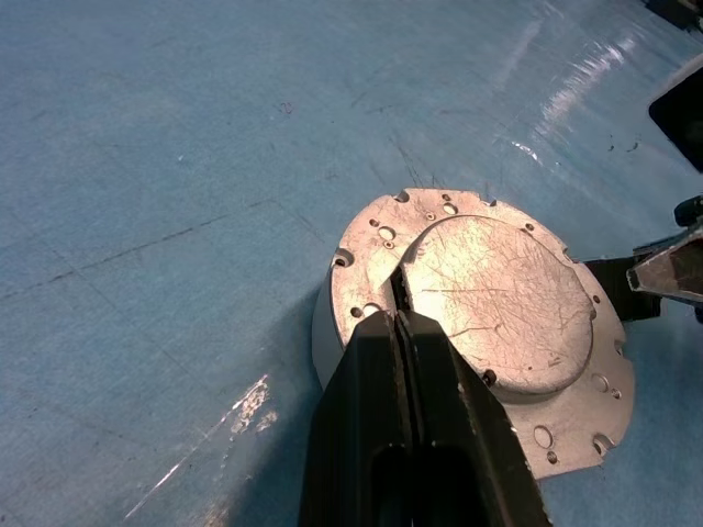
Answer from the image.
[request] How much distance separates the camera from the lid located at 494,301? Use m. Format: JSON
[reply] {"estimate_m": 0.115}
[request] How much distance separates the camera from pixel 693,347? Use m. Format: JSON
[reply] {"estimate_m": 0.212}
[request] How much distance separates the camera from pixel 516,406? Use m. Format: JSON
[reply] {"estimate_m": 0.106}
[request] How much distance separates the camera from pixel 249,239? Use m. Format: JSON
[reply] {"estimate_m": 0.159}
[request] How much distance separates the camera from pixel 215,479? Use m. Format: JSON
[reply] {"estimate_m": 0.111}
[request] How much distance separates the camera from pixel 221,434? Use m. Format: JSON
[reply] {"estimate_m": 0.118}
